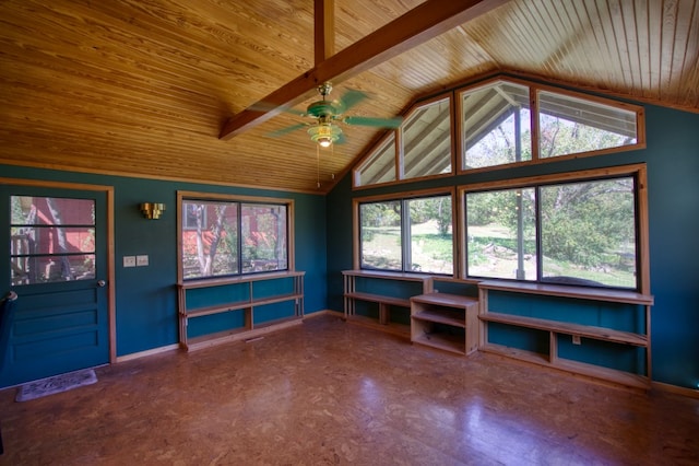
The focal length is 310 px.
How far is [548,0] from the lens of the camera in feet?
7.25

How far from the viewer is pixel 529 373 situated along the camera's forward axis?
11.4 feet

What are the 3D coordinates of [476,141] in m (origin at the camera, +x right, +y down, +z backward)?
(1.79, -1.28, -4.37)

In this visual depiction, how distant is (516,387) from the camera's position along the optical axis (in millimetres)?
3158

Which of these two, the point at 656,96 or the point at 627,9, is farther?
the point at 656,96

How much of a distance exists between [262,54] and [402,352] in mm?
3857

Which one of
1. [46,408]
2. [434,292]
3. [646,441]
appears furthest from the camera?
[434,292]

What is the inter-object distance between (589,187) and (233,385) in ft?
14.9

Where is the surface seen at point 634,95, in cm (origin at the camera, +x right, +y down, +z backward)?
(290, -140, -317)

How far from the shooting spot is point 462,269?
177 inches

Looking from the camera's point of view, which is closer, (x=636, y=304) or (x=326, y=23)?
(x=326, y=23)

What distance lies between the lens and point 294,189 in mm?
5879

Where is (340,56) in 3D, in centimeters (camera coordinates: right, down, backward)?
(-7, -130, -229)

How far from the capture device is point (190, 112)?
3494 millimetres

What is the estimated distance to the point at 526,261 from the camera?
402cm

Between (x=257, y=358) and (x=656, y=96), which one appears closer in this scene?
(x=656, y=96)

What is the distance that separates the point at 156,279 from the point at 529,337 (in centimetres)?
498

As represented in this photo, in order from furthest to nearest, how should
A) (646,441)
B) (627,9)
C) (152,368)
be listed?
(152,368), (646,441), (627,9)

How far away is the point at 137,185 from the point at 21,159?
107 cm

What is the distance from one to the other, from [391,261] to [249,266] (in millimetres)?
2485

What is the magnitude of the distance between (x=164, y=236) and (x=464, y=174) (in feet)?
14.2

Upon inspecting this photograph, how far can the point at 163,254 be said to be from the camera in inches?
172

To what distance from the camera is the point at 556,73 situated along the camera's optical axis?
3.45 m
